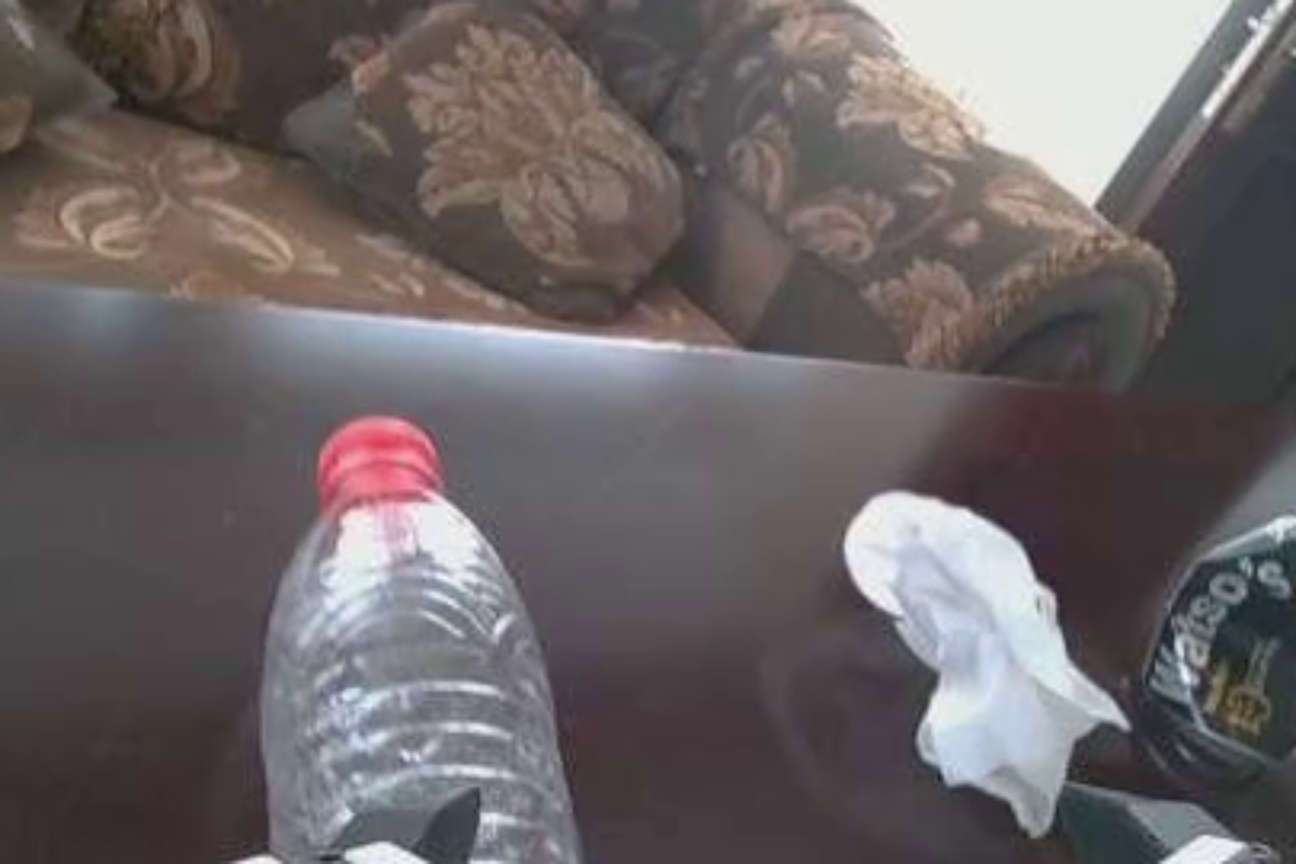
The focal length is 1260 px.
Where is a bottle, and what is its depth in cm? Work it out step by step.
Location: (408, 699)
Endpoints: (264, 711), (540, 655)
Size in the image = √((540 − 264)² + (711 − 655)²) = 282 px
Real size ≈ 5.9 cm
Distance = focal length × real size / size in the image = 1260 × 5.9 / 282 = 26.4 cm
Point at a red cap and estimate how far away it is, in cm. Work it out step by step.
Location: (372, 459)
Endpoints: (319, 466), (433, 450)
Size in the image = √((433 − 319)² + (466 − 450)²) = 115 px
Real size ≈ 3.0 cm
Distance = focal length × real size / size in the image = 1260 × 3.0 / 115 = 32.9 cm
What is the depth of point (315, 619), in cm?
26.8
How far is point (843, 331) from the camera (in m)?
1.396
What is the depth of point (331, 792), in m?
0.232
